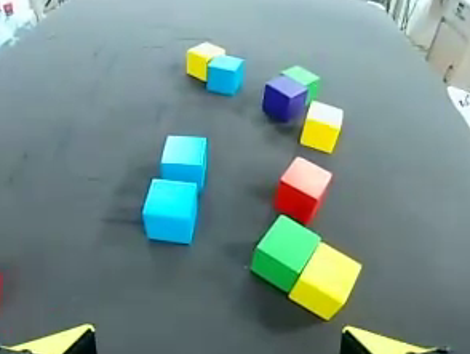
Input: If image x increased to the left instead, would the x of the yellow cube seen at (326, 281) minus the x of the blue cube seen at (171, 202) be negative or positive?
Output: Negative.
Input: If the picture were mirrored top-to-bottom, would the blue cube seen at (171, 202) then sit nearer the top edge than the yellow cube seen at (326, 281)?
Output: No.
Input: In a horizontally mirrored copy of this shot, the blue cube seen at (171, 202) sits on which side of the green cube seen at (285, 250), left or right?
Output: Right.
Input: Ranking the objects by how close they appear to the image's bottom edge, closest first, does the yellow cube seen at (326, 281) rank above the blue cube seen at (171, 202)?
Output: Yes.
